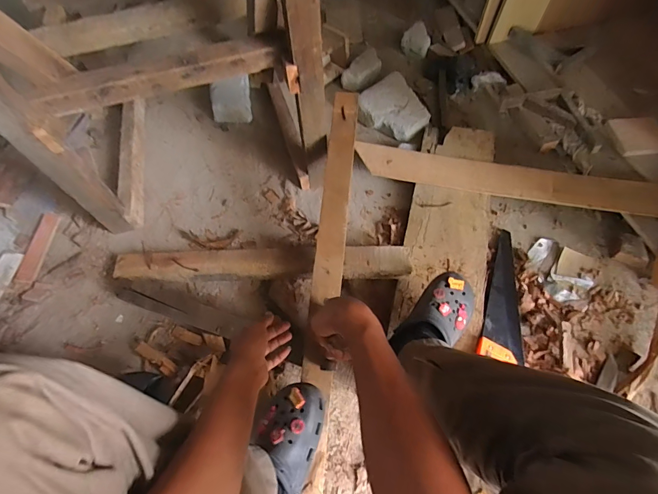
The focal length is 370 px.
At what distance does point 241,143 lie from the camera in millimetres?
1086

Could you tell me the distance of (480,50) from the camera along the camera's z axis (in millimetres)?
1213

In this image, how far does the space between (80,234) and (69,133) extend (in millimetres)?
369

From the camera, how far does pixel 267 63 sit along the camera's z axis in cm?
71.4

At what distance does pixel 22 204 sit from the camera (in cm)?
96.2

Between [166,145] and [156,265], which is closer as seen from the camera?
[156,265]

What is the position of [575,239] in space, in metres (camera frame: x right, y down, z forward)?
(0.599, -0.019, 0.890)

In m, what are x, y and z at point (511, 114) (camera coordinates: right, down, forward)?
(0.529, -0.382, 1.062)

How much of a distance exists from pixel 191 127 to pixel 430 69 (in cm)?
77.3

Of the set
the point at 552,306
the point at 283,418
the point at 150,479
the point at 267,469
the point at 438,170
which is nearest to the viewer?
the point at 150,479

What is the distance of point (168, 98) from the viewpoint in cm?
119.7

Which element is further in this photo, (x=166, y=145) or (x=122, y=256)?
(x=166, y=145)

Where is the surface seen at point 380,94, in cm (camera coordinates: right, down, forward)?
(15.1, -44.9, 108.2)

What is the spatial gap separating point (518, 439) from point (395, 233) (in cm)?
61.8

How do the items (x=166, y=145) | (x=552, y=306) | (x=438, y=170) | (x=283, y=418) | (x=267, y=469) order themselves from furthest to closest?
(x=166, y=145), (x=438, y=170), (x=552, y=306), (x=283, y=418), (x=267, y=469)

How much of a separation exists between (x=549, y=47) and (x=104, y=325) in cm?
144.7

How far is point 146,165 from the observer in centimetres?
103.7

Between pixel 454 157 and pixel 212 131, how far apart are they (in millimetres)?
709

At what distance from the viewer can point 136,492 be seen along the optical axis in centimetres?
32.8

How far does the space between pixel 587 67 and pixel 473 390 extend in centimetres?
111.9

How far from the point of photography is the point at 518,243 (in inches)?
35.25

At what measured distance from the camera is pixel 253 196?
3.238 feet
